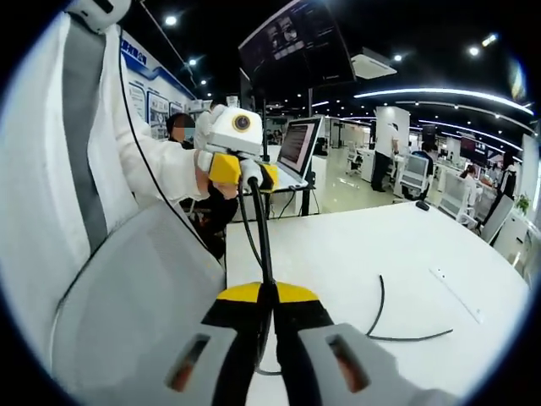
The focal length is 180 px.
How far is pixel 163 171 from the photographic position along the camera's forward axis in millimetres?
274

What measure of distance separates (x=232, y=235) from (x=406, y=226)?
0.713 meters

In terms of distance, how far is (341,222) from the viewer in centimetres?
66.7

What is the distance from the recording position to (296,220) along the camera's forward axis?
0.684 meters

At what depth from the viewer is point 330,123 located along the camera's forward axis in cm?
507.5

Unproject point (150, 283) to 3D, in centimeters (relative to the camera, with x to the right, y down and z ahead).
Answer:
(-17.5, 11.6, 19.6)

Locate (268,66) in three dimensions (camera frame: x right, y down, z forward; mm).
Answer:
(-10, -598, 605)

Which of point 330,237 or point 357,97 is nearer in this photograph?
point 330,237

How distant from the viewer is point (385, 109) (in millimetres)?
4414

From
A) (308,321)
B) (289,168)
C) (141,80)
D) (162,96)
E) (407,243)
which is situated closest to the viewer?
(308,321)

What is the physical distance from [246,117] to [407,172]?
2.939m

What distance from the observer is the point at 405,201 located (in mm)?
2435

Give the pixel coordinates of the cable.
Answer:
[263,246]

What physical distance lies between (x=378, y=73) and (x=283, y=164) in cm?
337.8

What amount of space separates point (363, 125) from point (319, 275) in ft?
19.360

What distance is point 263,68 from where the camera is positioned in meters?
0.644

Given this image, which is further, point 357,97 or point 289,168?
point 357,97

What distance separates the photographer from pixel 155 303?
18.7cm
